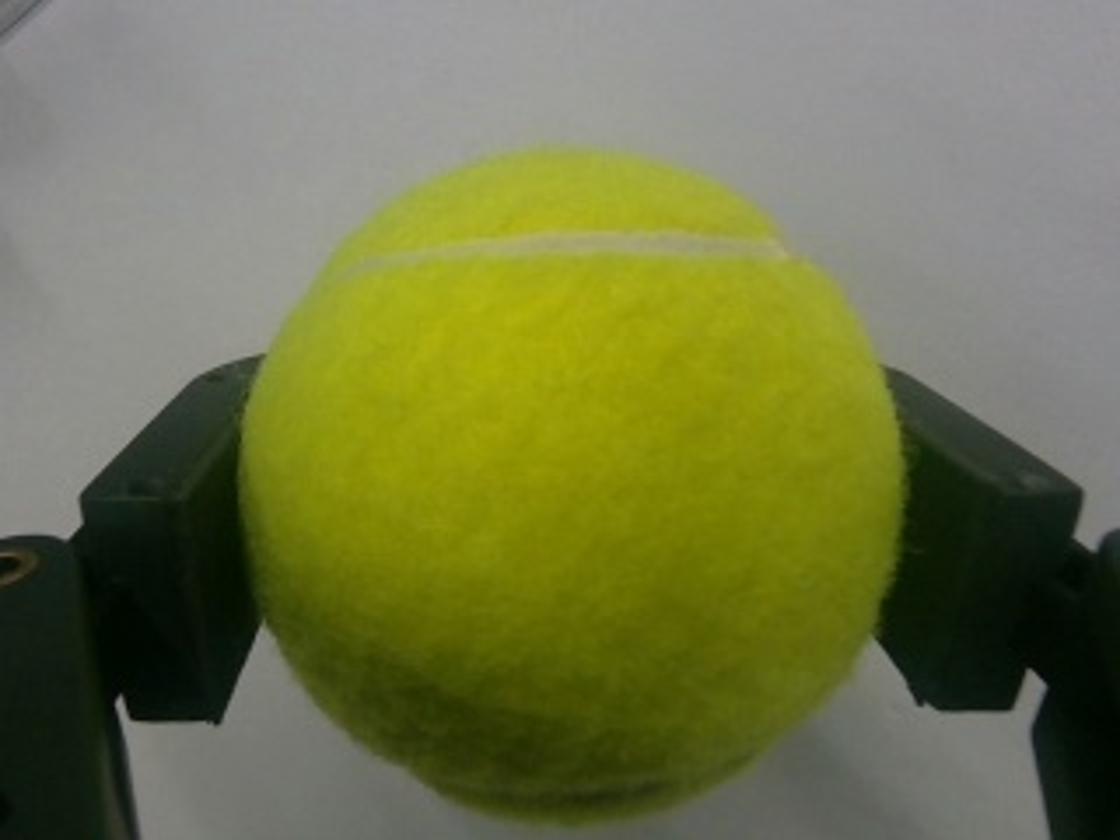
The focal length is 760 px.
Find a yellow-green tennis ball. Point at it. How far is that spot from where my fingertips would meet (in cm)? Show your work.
Where the fingertips would meet: pixel (548, 478), depth: about 11.2 cm
Yellow-green tennis ball: pixel (575, 460), depth: about 5.9 cm
Ahead = object depth - fingertip depth = 5.9 - 11.2 = -5.3 cm
Right of the fingertips: about -0.2 cm
Down from the fingertips: about -0.5 cm
Straight-line distance = sqrt(ahead^2 + right^2 + down^2) = sqrt((-5.3)^2 + (-0.2)^2 + (-0.5)^2) = 5.3 cm
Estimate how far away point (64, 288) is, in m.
0.231
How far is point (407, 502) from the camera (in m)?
0.061
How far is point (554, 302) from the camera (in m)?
0.062
